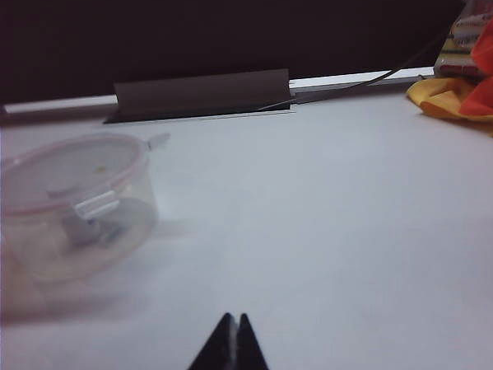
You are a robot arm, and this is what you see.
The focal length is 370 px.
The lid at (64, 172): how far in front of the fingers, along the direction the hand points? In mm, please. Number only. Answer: 280
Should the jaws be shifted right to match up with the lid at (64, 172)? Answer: no
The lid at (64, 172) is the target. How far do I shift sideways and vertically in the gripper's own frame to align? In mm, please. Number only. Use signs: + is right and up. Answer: -218, -133
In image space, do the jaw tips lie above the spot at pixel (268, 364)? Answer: yes
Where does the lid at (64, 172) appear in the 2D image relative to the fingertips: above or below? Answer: above
